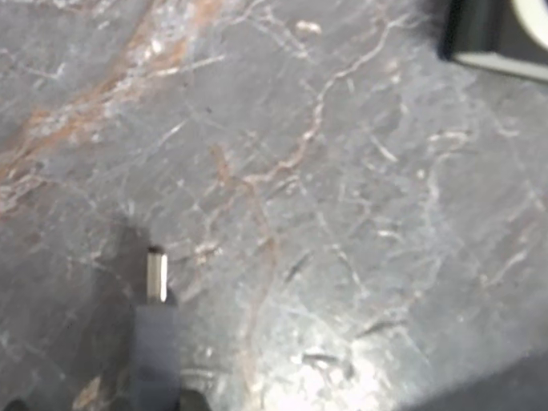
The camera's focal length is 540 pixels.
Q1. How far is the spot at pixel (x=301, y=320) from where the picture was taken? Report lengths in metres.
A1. Roughly 0.11 metres.

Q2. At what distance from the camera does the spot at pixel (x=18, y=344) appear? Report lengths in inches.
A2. Roughly 4 inches from the viewpoint.

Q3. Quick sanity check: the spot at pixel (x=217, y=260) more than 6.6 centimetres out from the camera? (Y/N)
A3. Y

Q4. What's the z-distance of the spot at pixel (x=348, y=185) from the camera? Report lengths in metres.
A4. 0.11 metres.

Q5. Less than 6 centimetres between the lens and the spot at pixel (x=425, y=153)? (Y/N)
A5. N

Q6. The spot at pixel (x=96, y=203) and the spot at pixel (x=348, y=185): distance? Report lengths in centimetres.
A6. I'd say 5 centimetres.

